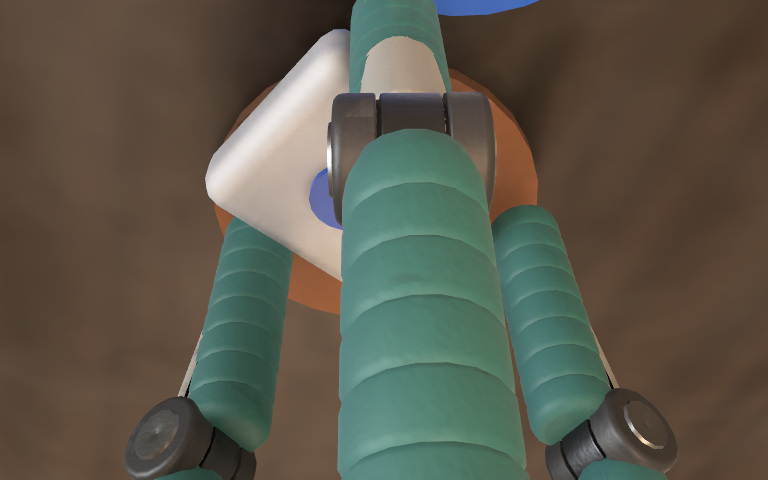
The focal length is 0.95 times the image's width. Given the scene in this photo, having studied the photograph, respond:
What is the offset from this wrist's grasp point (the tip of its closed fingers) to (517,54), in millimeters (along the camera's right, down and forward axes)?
(24, -30, 10)

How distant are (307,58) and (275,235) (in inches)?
1.34

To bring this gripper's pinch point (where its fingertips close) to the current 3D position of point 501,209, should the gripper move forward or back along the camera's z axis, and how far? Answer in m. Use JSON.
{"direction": "forward", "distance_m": 0.030}

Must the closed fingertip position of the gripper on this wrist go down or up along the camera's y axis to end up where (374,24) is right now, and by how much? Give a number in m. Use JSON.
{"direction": "up", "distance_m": 0.024}

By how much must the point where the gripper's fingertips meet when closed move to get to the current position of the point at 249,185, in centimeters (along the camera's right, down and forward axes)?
(-2.5, -0.4, -0.3)

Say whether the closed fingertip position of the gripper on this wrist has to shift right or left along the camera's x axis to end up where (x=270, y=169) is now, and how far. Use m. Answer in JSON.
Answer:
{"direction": "left", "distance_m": 0.021}

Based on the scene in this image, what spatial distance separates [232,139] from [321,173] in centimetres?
1.8

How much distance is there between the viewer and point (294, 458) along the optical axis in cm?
23.3

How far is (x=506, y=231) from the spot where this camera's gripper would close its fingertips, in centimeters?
2.5

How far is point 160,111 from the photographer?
147 mm

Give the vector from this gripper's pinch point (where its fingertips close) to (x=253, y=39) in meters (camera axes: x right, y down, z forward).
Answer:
(-0.026, -0.032, 0.006)

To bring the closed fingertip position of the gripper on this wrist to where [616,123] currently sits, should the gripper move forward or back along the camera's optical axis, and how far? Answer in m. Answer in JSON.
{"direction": "forward", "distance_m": 0.021}

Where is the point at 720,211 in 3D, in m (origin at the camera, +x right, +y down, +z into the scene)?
(0.077, -0.007, 0.168)

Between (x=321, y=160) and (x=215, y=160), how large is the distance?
2.0 cm

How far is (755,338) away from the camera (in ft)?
0.65

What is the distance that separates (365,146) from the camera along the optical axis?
0.07 m

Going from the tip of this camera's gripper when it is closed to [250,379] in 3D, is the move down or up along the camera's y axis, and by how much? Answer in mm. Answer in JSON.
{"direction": "down", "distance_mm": 28}

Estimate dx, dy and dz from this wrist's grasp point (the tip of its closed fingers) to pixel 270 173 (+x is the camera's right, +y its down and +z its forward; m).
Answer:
(-0.021, -0.006, -0.005)

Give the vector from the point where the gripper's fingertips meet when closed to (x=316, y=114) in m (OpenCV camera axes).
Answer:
(-0.013, -0.014, -0.013)

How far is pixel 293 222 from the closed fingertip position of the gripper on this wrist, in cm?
1.9
